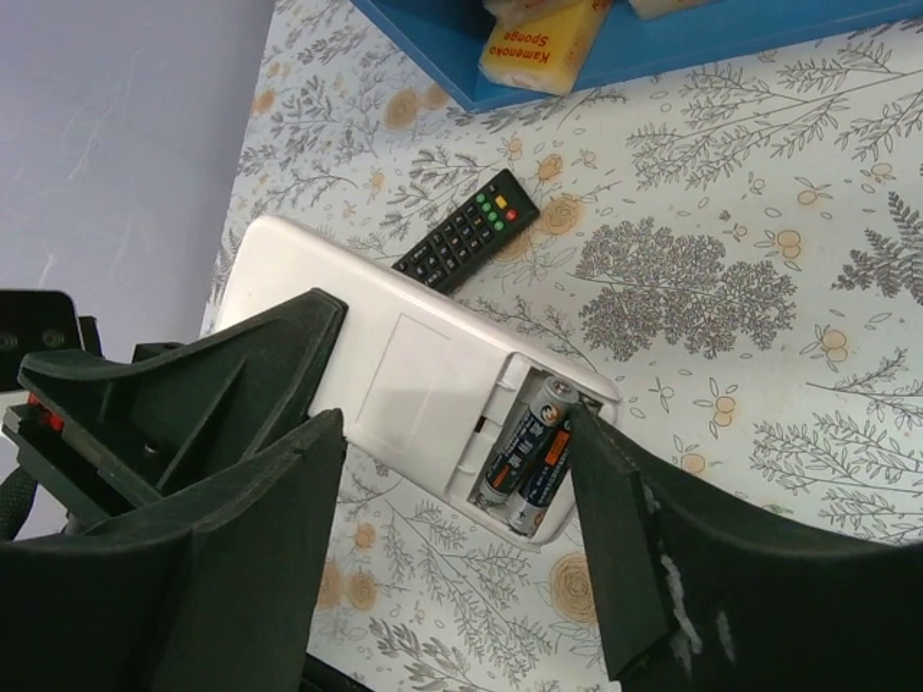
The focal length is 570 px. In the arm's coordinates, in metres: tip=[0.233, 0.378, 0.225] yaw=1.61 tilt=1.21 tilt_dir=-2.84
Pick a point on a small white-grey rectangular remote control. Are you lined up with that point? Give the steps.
Small white-grey rectangular remote control: at (390, 368)
Going straight down, the gripper lands at: (479, 429)
Error right in the image ≈ -0.023 m
Error up in the image ≈ 0.018 m
Image right, in the arm's axes = (cos(yaw), sin(yaw)) = (cos(1.61), sin(1.61)) = (-0.039, 0.999)
Image up, in the arm's axes = (-sin(yaw), cos(yaw)) = (-0.999, -0.039)
Move = error right × image right + error up × image up = -0.023 × (-0.039, 0.999) + 0.018 × (-0.999, -0.039) = (-0.017, -0.024) m
Target = tip + move = (0.233, 0.378) + (-0.017, -0.024) = (0.216, 0.354) m
Distance to move = √((-0.017)² + (-0.024)²) = 0.029 m
Lined up (within 0.02 m)? 0.029 ≥ 0.02, so no
